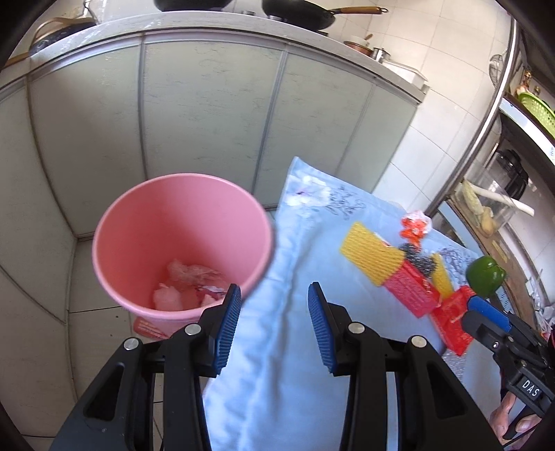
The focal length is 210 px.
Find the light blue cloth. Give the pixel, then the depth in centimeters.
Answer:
(288, 347), 18.3 centimeters

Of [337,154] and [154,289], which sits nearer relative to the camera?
[154,289]

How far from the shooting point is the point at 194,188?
1.018 feet

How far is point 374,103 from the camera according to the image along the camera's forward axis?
0.693 m

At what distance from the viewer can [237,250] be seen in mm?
348

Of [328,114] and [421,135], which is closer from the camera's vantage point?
[328,114]

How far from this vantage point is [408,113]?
787 millimetres

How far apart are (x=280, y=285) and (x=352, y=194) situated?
234mm

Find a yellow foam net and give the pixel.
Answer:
(371, 253)

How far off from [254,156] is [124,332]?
74.3cm

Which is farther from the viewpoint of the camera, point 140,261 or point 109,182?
point 109,182

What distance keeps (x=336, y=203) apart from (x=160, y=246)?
31.2 centimetres

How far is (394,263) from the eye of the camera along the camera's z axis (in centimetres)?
22.5

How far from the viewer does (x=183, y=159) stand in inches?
23.91

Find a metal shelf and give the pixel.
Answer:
[492,113]

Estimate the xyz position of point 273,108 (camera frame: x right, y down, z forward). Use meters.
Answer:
(-0.007, -0.403, 0.594)

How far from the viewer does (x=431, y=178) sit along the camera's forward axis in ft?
2.721

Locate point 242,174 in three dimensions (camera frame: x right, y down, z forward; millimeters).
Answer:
(-121, -224, 758)

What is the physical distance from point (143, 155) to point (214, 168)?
24.9 centimetres

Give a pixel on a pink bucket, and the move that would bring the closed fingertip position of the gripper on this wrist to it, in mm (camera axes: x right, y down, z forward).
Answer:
[180,243], offset (-178, -20, 243)

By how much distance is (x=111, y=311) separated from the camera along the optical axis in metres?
0.525
